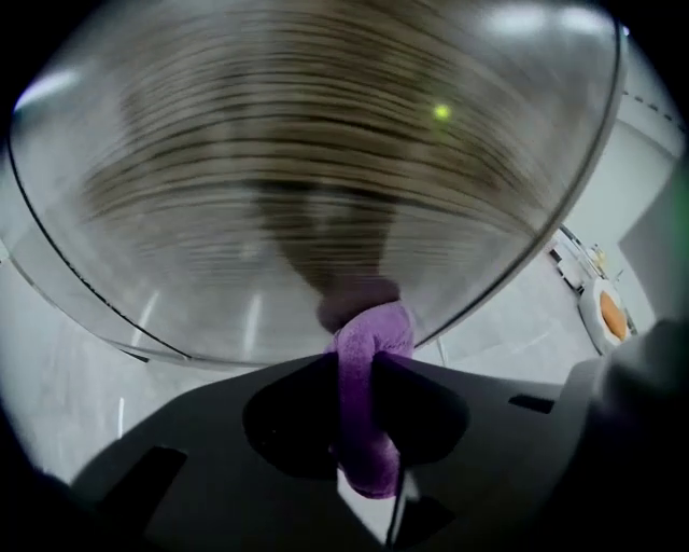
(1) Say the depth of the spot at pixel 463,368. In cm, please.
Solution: 44.3 cm.
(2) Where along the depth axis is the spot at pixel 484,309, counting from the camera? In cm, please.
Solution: 62.2 cm.
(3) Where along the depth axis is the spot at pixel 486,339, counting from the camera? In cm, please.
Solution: 52.3 cm.
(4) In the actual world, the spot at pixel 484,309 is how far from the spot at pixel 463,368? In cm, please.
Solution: 34.3 cm.
